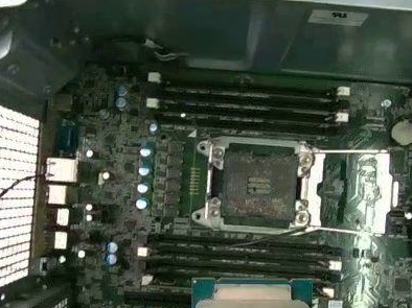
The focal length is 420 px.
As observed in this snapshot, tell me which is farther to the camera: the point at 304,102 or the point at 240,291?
the point at 304,102

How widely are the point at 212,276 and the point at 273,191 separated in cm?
8.3

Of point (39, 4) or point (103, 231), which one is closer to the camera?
point (39, 4)

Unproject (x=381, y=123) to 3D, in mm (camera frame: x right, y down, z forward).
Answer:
(144, -25, 333)

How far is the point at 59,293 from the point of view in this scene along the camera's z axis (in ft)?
1.00

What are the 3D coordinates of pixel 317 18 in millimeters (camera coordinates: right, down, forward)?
(61, -74, 229)

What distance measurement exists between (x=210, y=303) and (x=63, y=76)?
0.652 feet

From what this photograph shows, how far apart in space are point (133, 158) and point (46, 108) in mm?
74

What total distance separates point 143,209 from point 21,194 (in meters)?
0.09

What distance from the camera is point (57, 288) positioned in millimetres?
311

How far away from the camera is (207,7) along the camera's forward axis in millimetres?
214

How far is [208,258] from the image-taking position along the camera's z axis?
32.8cm

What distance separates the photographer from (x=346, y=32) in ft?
0.80

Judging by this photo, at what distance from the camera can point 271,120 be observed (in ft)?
1.10

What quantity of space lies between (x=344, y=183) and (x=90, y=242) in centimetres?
21.0

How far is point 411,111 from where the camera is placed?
0.33 meters

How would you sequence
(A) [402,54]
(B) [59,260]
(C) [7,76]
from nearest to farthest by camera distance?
(C) [7,76] < (A) [402,54] < (B) [59,260]

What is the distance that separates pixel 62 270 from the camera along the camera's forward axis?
0.33 metres

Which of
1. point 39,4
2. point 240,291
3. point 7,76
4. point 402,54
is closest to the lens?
point 240,291

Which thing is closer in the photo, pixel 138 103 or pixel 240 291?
pixel 240 291

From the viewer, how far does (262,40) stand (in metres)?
0.27

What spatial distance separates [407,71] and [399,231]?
0.13m

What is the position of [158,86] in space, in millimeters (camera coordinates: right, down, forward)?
(-36, -52, 328)
